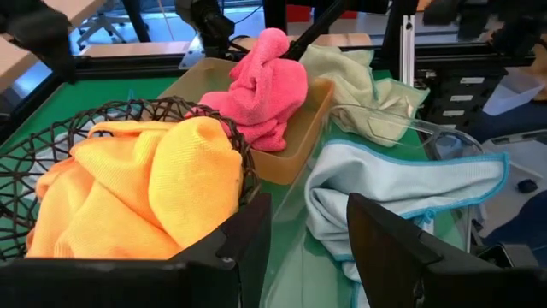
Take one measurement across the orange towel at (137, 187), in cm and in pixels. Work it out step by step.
Physical size ≈ 20.5 cm
Edges: (37, 187), (239, 187)
Apparent size = 239 − 37 = 202 px
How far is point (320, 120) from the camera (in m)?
0.416
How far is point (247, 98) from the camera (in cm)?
39.7
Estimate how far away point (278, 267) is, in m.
0.317
